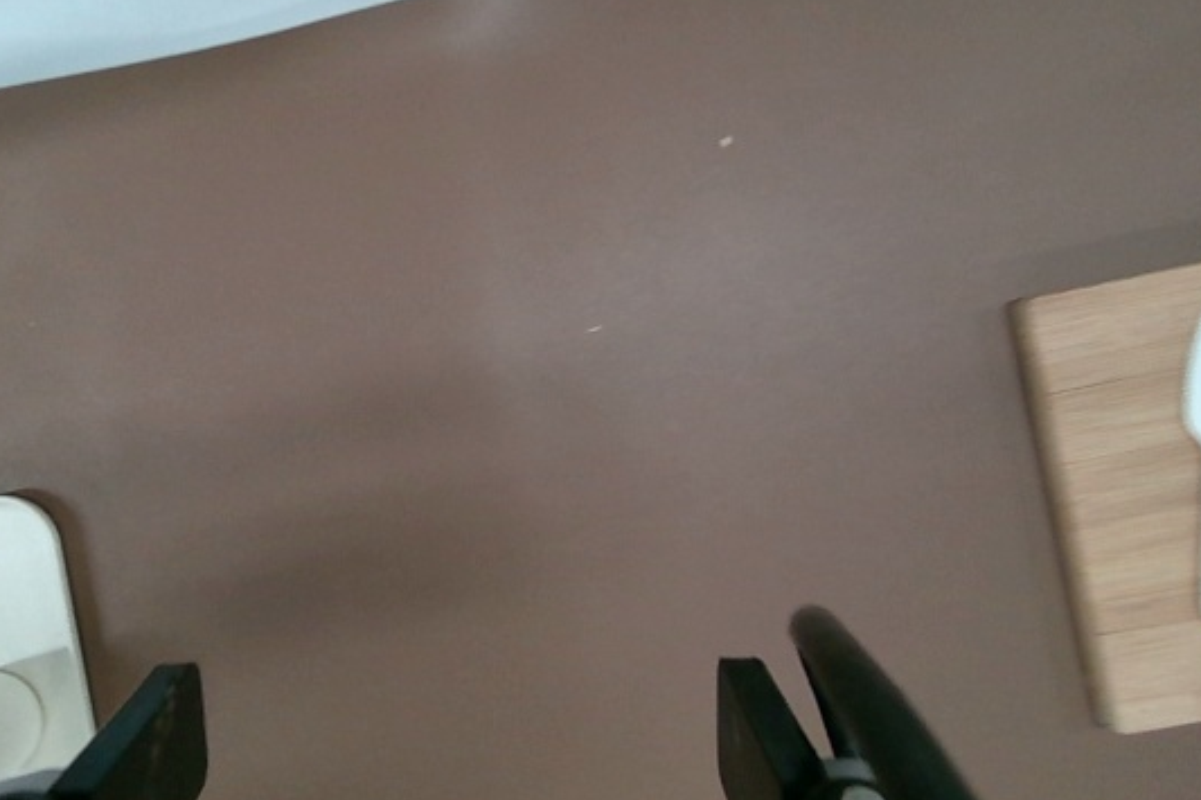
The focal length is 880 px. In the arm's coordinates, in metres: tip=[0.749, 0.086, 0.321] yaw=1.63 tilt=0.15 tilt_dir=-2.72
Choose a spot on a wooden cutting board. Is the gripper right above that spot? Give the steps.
Wooden cutting board: at (1132, 485)
Spot straight below the gripper: (523, 474)
Error right in the image ≈ 0.324 m
Error up in the image ≈ -0.008 m
Image right, in the arm's axes = (cos(yaw), sin(yaw)) = (cos(1.63), sin(1.63)) = (-0.059, 0.998)
Image up, in the arm's axes = (-sin(yaw), cos(yaw)) = (-0.998, -0.059)
Move = error right · image right + error up · image up = 0.324 · (-0.059, 0.998) + (-0.008) · (-0.998, -0.059) = (-0.011, 0.324) m
Target = tip + move = (0.749, 0.086) + (-0.011, 0.324) = (0.738, 0.410) m
Distance to move = √((-0.011)² + 0.324²) = 0.324 m
Lined up (within 0.02 m)? 0.324 ≥ 0.02, so no
